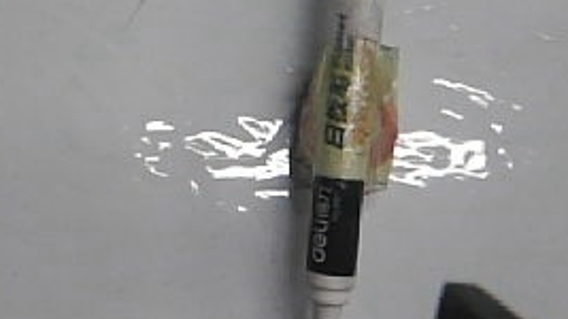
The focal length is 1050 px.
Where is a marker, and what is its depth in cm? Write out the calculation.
Location: (349, 126)
Edges: (311, 137), (392, 138)
Span in the image = sqrt((392 - 311)^2 + (138 - 137)^2) = 81 px
Real span: about 2.5 cm
Distance from the camera = focal length * real span / span in the image = 1050 * 2.5 / 81 = 32.4 cm
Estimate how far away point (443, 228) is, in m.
0.326
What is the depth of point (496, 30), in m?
0.328
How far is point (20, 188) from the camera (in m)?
0.317
